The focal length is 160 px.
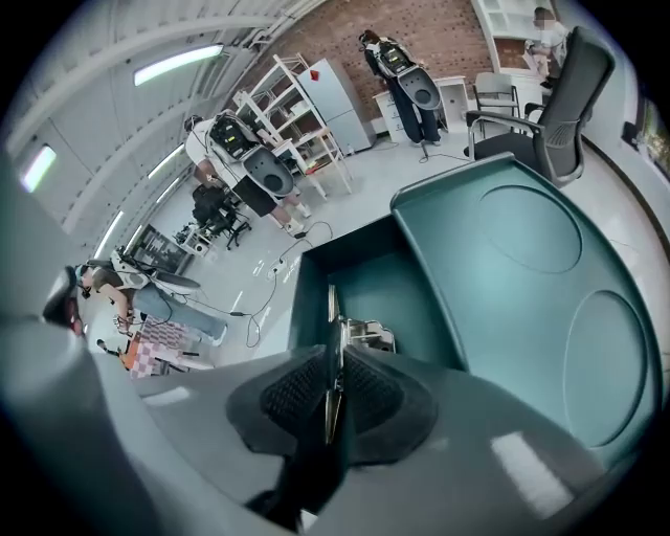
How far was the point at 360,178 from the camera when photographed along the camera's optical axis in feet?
5.579

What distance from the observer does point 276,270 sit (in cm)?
152.1

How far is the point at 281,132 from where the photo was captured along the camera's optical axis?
262.0cm

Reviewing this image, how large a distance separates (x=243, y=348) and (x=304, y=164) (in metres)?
1.934

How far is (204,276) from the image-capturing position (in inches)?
110.67

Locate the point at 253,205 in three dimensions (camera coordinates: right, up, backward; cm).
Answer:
(-75.2, 58.4, -133.0)

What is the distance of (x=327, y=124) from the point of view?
1.916 meters

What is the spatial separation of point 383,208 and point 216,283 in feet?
8.767

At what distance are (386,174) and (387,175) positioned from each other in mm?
35

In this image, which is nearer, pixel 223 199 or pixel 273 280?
pixel 273 280

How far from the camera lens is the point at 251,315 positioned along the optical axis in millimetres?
1342

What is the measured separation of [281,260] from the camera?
155.3cm

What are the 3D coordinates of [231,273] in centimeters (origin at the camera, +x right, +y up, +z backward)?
(-149.0, -9.0, -206.3)

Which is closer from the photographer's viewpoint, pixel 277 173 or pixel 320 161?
pixel 277 173

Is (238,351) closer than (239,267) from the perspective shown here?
Yes

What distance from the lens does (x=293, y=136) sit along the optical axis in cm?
270.2

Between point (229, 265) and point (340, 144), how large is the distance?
8.765 feet
